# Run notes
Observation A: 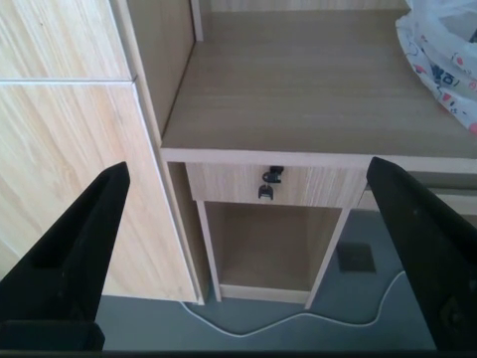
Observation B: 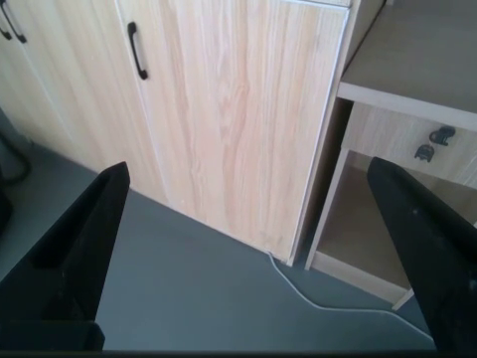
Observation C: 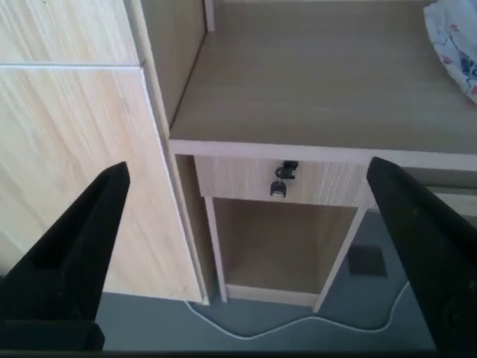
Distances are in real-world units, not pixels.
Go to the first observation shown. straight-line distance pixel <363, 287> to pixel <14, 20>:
100.7 cm
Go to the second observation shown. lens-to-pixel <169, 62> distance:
60.6 cm
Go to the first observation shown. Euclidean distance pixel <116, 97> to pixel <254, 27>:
39.5 cm
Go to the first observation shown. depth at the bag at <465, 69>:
45.5 cm
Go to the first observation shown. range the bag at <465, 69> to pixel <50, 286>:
54.0 cm
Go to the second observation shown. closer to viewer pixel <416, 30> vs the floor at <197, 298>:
pixel <416, 30>
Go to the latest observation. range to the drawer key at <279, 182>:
47.3 cm
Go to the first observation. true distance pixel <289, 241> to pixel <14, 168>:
70.2 cm
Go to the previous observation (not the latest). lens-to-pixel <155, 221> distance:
102.8 cm
